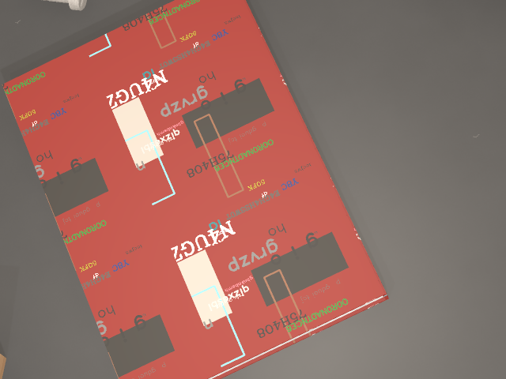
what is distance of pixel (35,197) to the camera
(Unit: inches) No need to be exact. around 41 inches
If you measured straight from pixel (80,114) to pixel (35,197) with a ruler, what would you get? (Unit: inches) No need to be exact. around 2 inches
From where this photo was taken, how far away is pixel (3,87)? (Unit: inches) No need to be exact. around 42 inches
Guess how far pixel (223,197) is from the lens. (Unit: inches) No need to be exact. around 39 inches
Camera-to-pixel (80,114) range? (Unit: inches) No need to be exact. around 41 inches
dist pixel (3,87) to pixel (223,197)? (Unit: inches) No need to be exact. around 6 inches
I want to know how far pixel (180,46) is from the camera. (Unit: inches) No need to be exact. around 41 inches
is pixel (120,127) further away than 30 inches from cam yes
